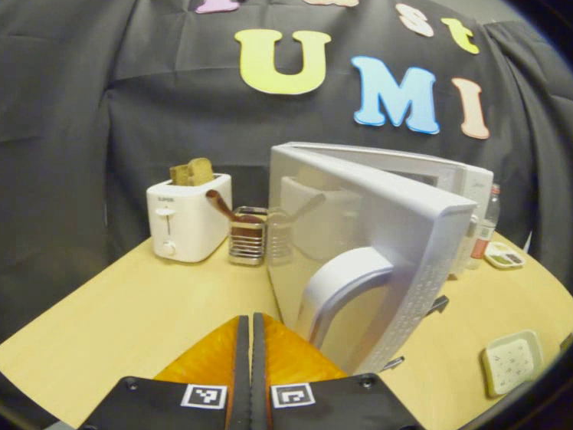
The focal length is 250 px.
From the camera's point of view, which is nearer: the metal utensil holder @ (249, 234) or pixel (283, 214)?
pixel (283, 214)
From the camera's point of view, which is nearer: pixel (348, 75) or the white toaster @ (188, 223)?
the white toaster @ (188, 223)
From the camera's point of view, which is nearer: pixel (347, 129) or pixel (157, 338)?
pixel (157, 338)
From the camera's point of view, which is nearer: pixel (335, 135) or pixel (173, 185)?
pixel (173, 185)
